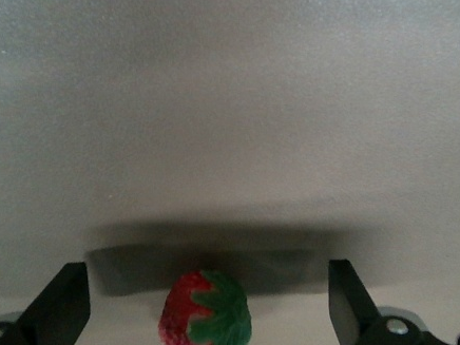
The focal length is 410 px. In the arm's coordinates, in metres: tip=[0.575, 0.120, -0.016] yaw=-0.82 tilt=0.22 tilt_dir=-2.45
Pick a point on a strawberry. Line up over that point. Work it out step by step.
Strawberry: at (206, 322)
Spot straight below the gripper: (208, 267)
Gap right in the picture ≈ 0.002 m
Gap up in the picture ≈ 0.006 m (as if seen from straight overhead; perspective puts the point's pixel below the landing spot)
Picture right, in the arm's axes = (cos(yaw), sin(yaw)) = (cos(-0.82), sin(-0.82)) = (0.682, -0.731)
Picture up, in the arm's axes = (-sin(yaw), cos(yaw)) = (0.731, 0.682)
Move = gap right × picture right + gap up × picture up = 0.002 × (0.682, -0.731) + 0.006 × (0.731, 0.682) = (0.006, 0.003) m
Goal = tip + move = (0.575, 0.120) + (0.006, 0.003) = (0.581, 0.123) m
Length of the move = √(0.006² + 0.003²) = 0.007 m
Lined up before moving (within 0.02 m)? 0.007 < 0.02, so yes
